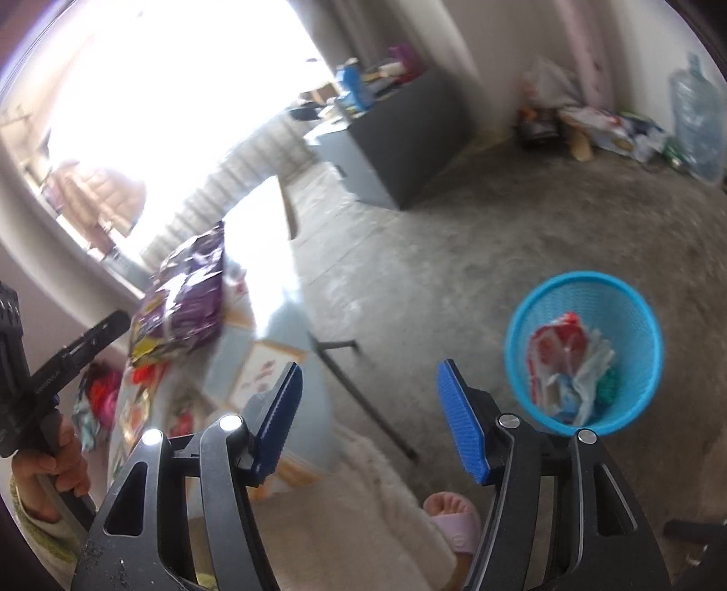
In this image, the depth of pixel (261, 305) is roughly 25.7 cm.
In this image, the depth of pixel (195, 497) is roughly 15.8 cm.
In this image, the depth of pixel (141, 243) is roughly 188.5 cm.
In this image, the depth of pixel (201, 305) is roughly 28.9 cm.
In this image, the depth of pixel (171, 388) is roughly 28.1 cm.
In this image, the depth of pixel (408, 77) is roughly 85.2 cm.
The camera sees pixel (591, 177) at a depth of 65.7 cm.
